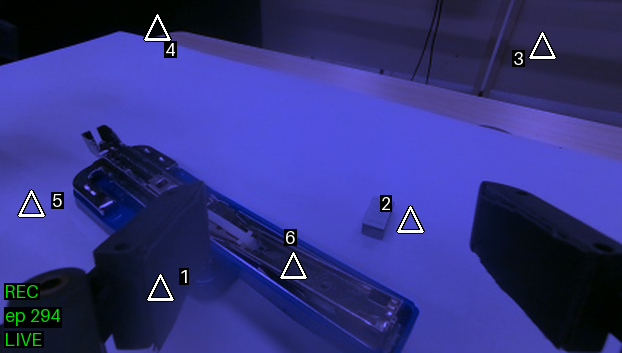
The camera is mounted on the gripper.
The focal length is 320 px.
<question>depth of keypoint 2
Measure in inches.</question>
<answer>7.4 inches, roughly.</answer>
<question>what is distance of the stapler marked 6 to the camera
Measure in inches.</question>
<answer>The stapler marked 6 sits about 4.9 inches away.</answer>
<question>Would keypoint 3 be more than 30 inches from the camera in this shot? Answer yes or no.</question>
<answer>Yes</answer>
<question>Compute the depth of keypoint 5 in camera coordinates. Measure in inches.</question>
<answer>Roughly 8.1 inches from the viewpoint.</answer>
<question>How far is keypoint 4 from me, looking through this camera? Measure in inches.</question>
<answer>It's about 34.3 inches away.</answer>
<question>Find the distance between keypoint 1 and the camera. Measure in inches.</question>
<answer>It's 2.6 inches away.</answer>
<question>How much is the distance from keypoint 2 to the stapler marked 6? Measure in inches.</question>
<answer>Just about 3.6 inches.</answer>
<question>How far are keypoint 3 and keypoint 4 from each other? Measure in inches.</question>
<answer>49.0 inches</answer>
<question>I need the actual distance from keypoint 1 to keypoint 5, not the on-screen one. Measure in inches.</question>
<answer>Around 8.1 inches, point to point.</answer>
